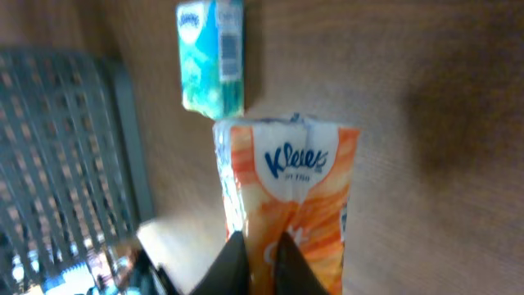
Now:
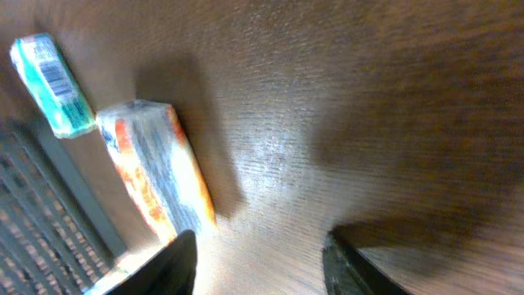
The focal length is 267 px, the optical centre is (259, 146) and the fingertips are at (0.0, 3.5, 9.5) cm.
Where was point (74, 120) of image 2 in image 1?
[228, 103]
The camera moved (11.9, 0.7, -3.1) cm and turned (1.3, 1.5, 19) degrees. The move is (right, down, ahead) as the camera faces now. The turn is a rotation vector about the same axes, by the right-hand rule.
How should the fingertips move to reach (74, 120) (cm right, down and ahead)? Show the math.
Match in image 1: (228, 103)
Lens distortion: small
Without the rotation = (228, 103) rotated by (-1.3, -1.5, -19) degrees = (210, 123)
Parallax in x = 210 - 74 = 136 px
Pixels from centre = 210 - 259 = -49 px
Depth = (focal length * move right - pixels from centre * move ahead) / parallax = (267 * 11.9 - (-49) * (-3.1)) / 136 = (3177.3 - 151.9) / 136 = 3025.4 / 136 = 22.2 cm
Right of the camera: about -15.5 cm
Down from the camera: about -2.2 cm
From the fingertips = (right, down, depth) - fingertips = (-15.5, -2.2, 22.2) - (0.0, 3.5, 9.5) = (-15.5, -5.7, 12.7) cm
Would closing now pinch that exact spot? no
